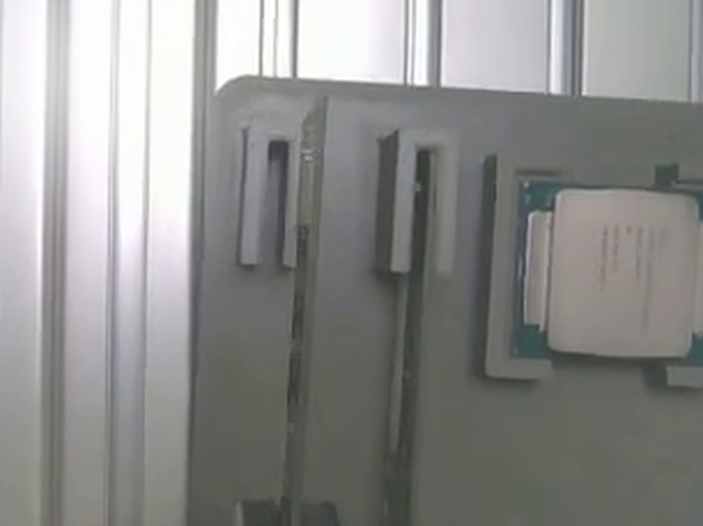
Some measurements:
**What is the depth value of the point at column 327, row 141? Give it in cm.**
23.8

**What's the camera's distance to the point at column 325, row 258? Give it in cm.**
23.8

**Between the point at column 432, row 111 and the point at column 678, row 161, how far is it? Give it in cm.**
6.7

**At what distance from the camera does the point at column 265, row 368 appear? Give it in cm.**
23.6

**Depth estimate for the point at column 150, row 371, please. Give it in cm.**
24.1

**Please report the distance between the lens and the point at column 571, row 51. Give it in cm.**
26.1

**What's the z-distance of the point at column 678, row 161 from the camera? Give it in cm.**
25.5

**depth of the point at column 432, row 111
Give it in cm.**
24.4

